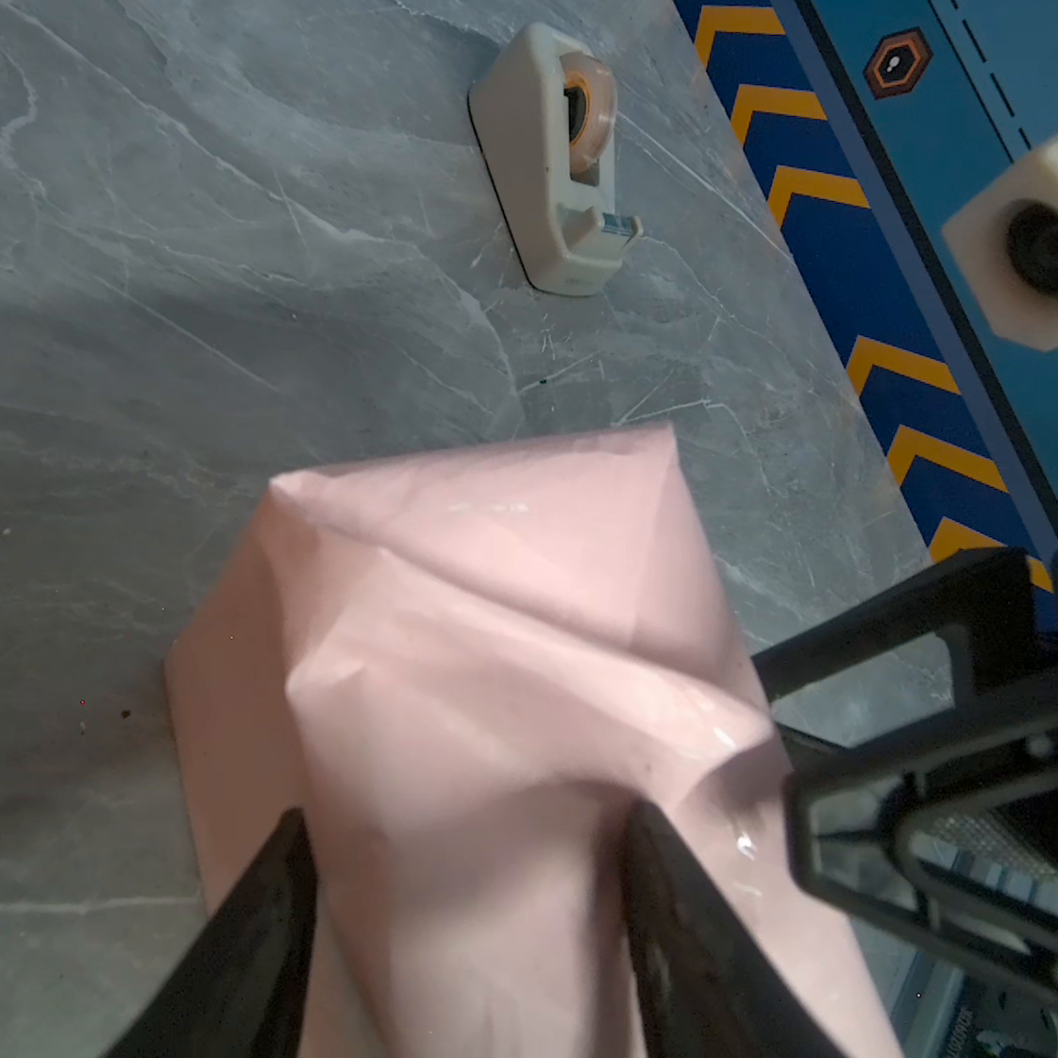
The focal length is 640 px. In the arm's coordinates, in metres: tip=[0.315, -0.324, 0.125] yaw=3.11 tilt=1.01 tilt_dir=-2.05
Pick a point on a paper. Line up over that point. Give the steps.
Paper: pixel (472, 630)
Going straight down, the gripper lands at: (466, 849)
Error right in the image ≈ -0.011 m
Error up in the image ≈ 0.026 m
Image right, in the arm's axes = (cos(yaw), sin(yaw)) = (cos(3.11), sin(3.11)) = (-1.000, 0.032)
Image up, in the arm's axes = (-sin(yaw), cos(yaw)) = (-0.032, -1.000)
Move = error right × image right + error up × image up = -0.011 × (-1.000, 0.032) + 0.026 × (-0.032, -1.000) = (0.010, -0.026) m
New position = tip + move = (0.315, -0.324) + (0.010, -0.026) = (0.325, -0.350) m
Distance to move = √(0.010² + (-0.026)²) = 0.028 m
Lined up before the move (within 0.02 m)? 0.028 ≥ 0.02, so no
